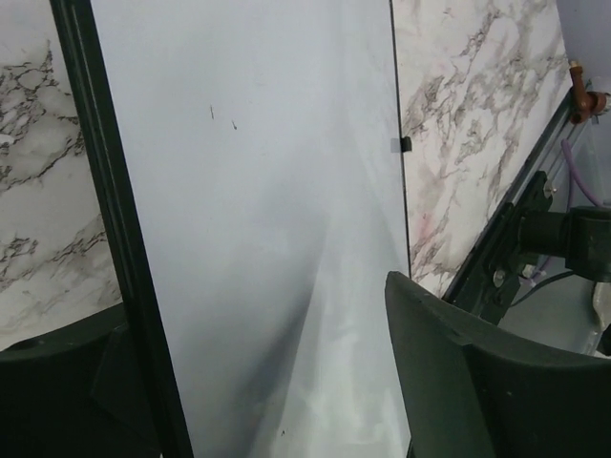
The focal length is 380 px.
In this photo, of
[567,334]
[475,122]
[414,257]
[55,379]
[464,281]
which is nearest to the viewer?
[55,379]

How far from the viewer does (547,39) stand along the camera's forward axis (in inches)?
21.29

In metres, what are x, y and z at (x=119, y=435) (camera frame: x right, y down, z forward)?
(-0.045, 0.048, 0.088)

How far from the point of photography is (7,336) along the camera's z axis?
0.681 ft

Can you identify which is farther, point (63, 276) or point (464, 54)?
point (464, 54)

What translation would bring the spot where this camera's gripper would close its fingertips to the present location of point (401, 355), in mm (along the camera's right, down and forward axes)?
(39, 23, -20)

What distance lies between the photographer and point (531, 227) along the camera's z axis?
0.52 metres

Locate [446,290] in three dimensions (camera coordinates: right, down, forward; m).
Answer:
(0.173, 0.071, 0.466)

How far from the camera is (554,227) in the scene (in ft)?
1.64

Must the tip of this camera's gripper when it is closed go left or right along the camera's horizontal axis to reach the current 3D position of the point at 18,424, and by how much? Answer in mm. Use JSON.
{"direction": "left", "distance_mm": 41}

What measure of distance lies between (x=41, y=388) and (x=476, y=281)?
1.728ft

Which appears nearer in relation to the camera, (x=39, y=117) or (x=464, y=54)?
(x=39, y=117)

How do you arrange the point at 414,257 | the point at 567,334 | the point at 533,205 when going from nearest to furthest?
1. the point at 414,257
2. the point at 533,205
3. the point at 567,334

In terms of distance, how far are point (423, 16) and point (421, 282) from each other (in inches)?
11.19

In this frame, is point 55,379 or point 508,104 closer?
point 55,379

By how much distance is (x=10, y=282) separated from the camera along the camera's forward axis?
0.674 feet

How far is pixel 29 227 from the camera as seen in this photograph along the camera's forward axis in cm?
20.7

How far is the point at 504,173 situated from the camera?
1.697 ft

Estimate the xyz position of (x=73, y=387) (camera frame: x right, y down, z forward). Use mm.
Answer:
(-44, 29, 70)

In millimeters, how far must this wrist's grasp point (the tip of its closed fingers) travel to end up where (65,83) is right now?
177

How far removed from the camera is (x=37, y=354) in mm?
64

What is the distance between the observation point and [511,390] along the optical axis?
6.0cm

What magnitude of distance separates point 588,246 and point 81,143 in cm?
54.1

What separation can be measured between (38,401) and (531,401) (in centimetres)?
7.8

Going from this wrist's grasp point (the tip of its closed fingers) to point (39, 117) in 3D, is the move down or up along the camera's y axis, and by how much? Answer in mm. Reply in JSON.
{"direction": "up", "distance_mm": 83}

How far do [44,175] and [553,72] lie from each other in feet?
2.20

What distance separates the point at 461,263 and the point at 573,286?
1.353 feet
